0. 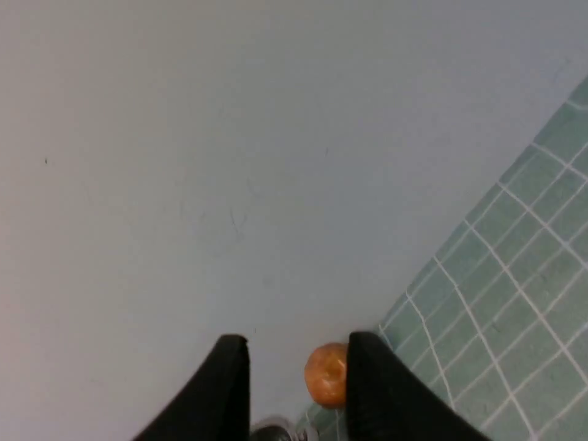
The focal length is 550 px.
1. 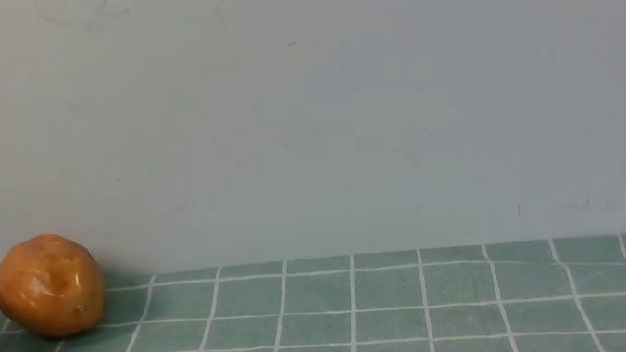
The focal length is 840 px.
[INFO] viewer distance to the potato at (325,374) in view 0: 55.6 cm.
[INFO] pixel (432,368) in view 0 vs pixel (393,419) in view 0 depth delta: 40.7 cm.
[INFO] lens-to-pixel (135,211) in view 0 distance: 58.3 cm.
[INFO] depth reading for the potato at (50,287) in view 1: 52.7 cm.
